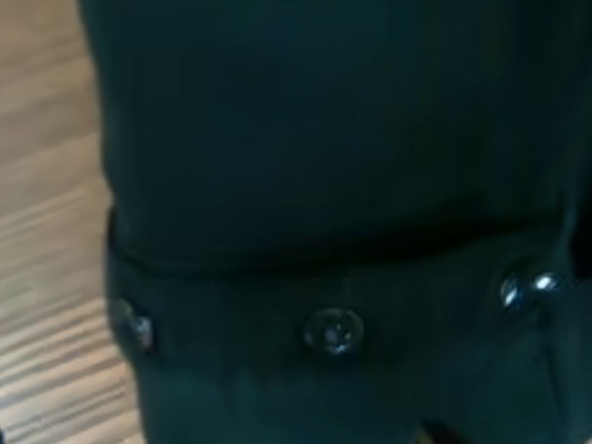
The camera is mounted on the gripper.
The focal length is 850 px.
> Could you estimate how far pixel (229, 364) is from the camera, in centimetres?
about 20.3 centimetres
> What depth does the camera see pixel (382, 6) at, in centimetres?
about 19.8 centimetres
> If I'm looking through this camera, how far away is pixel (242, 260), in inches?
about 8.0 inches
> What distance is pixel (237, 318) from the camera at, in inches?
about 7.9 inches
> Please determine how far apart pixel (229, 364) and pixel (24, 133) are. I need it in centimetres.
about 7.8 centimetres
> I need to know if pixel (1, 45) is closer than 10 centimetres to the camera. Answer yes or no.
no
